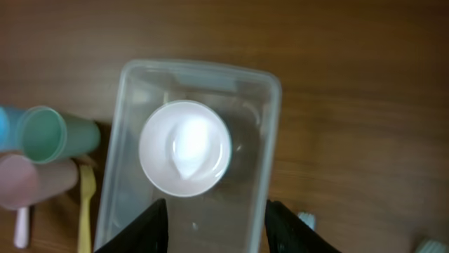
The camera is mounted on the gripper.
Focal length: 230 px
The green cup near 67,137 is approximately 2.5in in width.
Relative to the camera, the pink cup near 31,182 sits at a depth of 12.0in.
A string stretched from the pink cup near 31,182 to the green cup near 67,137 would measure 3.3in.
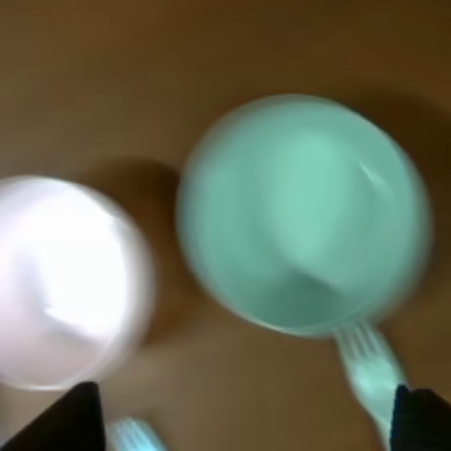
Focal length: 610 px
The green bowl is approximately 5.9in in width.
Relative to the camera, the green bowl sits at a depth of 14.3in.
